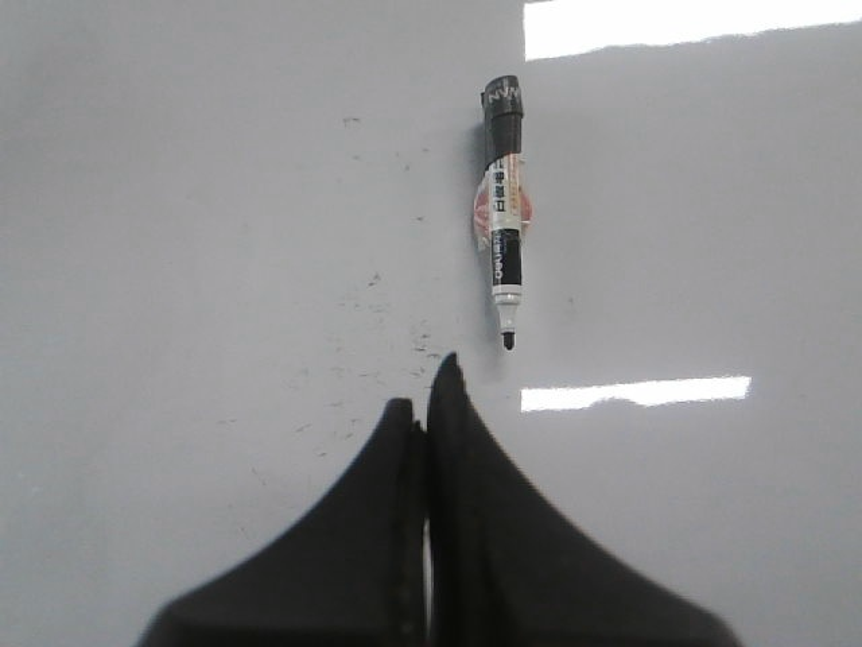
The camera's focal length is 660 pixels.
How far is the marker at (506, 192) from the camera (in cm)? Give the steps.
Actual size ≈ 13.7 cm
Edges: (500, 77), (514, 345)
Size in the image = √((514 - 500)² + (345 - 77)²) = 268 px
Distance from the camera = focal length × actual size / size in the image = 660 × 13.7 / 268 = 33.7 cm
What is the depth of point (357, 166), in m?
0.37
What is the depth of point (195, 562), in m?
0.33
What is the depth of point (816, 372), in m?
0.32
